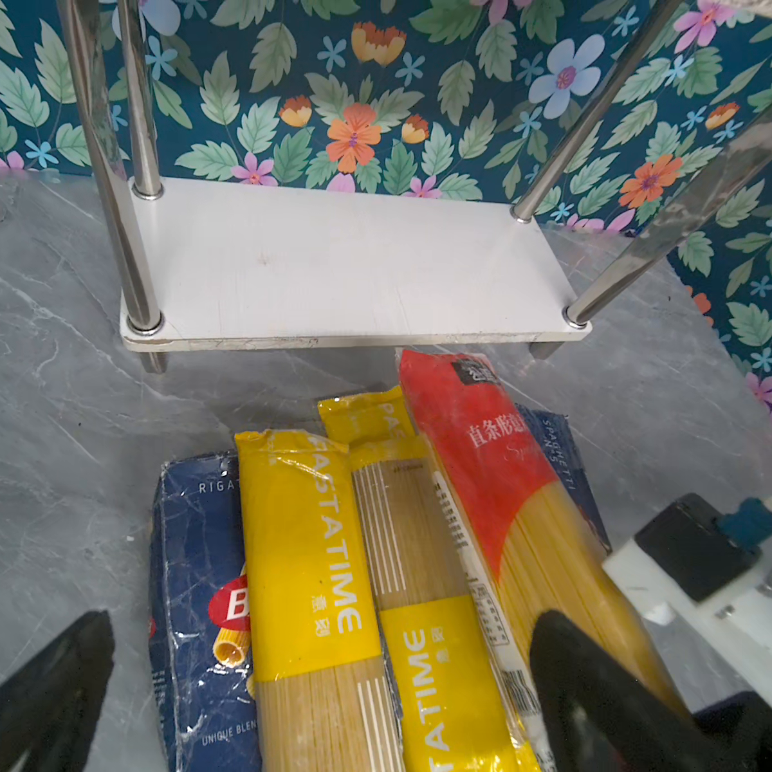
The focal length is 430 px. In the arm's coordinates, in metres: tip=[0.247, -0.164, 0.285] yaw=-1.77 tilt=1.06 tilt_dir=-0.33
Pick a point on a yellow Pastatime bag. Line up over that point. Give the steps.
Yellow Pastatime bag: at (322, 684)
Where the gripper would land: (246, 676)
Error right in the image ≈ 0.043 m
Error up in the image ≈ -0.006 m
Image right, in the arm's axes = (cos(yaw), sin(yaw)) = (cos(-1.77), sin(-1.77)) = (-0.198, -0.980)
Image up, in the arm's axes = (-sin(yaw), cos(yaw)) = (0.980, -0.198)
Move = error right * image right + error up * image up = 0.043 * (-0.198, -0.980) + (-0.006) * (0.980, -0.198) = (-0.014, -0.041) m
Target = tip + move = (0.247, -0.164) + (-0.014, -0.041) = (0.233, -0.205) m
Distance to move = sqrt((-0.014)^2 + (-0.041)^2) = 0.043 m
Lined up already (within 0.02 m)? 0.043 >= 0.02, so no
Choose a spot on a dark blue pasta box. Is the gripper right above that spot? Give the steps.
Dark blue pasta box: at (198, 641)
Where the gripper would land: (246, 676)
Error right in the image ≈ -0.032 m
Error up in the image ≈ 0.017 m
Image right, in the arm's axes = (cos(yaw), sin(yaw)) = (cos(-1.77), sin(-1.77)) = (-0.198, -0.980)
Image up, in the arm's axes = (-sin(yaw), cos(yaw)) = (0.980, -0.198)
Move = error right * image right + error up * image up = -0.032 * (-0.198, -0.980) + 0.017 * (0.980, -0.198) = (0.023, 0.028) m
Target = tip + move = (0.247, -0.164) + (0.023, 0.028) = (0.270, -0.136) m
Distance to move = sqrt(0.023^2 + 0.028^2) = 0.036 m
Lined up (within 0.02 m)? 0.036 >= 0.02, so no
